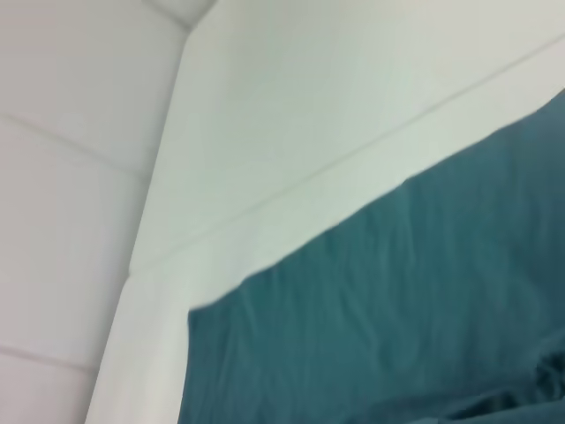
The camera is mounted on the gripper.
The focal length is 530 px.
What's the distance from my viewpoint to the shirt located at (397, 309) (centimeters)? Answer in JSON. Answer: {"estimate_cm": 42.2}
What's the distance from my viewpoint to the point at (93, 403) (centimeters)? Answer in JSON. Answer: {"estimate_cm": 90.5}
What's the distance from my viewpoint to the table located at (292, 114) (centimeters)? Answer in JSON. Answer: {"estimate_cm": 70.1}
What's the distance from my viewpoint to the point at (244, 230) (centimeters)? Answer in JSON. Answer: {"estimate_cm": 69.0}
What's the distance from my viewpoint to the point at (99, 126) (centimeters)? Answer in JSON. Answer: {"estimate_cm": 108.7}
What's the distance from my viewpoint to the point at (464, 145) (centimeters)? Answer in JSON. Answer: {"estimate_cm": 43.3}
